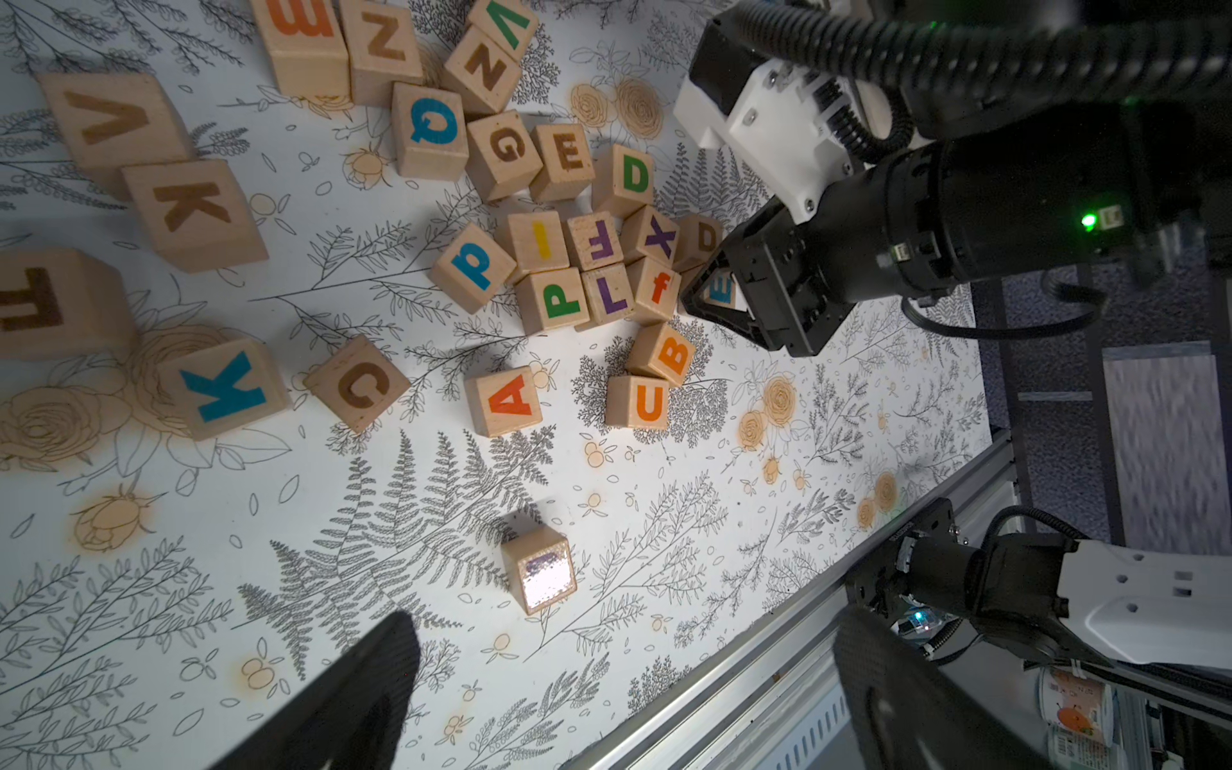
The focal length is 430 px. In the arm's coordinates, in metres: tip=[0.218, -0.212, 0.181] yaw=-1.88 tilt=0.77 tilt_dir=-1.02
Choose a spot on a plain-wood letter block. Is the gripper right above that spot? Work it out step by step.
Plain-wood letter block: at (357, 380)
Where the gripper would land: (460, 506)
Gap right in the picture ≈ -0.051 m
Gap up in the picture ≈ 0.059 m
Picture right, in the arm's axes = (cos(yaw), sin(yaw)) = (cos(-1.88), sin(-1.88)) = (-0.304, -0.953)
Picture up, in the arm's axes = (-sin(yaw), cos(yaw)) = (0.953, -0.304)
Move = gap right × picture right + gap up × picture up = -0.051 × (-0.304, -0.953) + 0.059 × (0.953, -0.304) = (0.072, 0.031) m
New position = tip + move = (0.218, -0.212) + (0.072, 0.031) = (0.290, -0.181) m
Distance to move = √(0.072² + 0.031²) = 0.078 m
Lined up (within 0.02 m)? 0.078 ≥ 0.02, so no
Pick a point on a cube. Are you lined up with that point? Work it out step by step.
Cube: at (190, 201)
Where the gripper would land: (460, 506)
Gap right in the picture ≈ -0.107 m
Gap up in the picture ≈ 0.120 m
Picture right, in the arm's axes = (cos(yaw), sin(yaw)) = (cos(-1.88), sin(-1.88)) = (-0.304, -0.953)
Picture up, in the arm's axes = (-sin(yaw), cos(yaw)) = (0.953, -0.304)
Move = gap right × picture right + gap up × picture up = -0.107 × (-0.304, -0.953) + 0.120 × (0.953, -0.304) = (0.147, 0.065) m
New position = tip + move = (0.218, -0.212) + (0.147, 0.065) = (0.365, -0.147) m
Distance to move = √(0.147² + 0.065²) = 0.161 m
Lined up (within 0.02 m)? 0.161 ≥ 0.02, so no
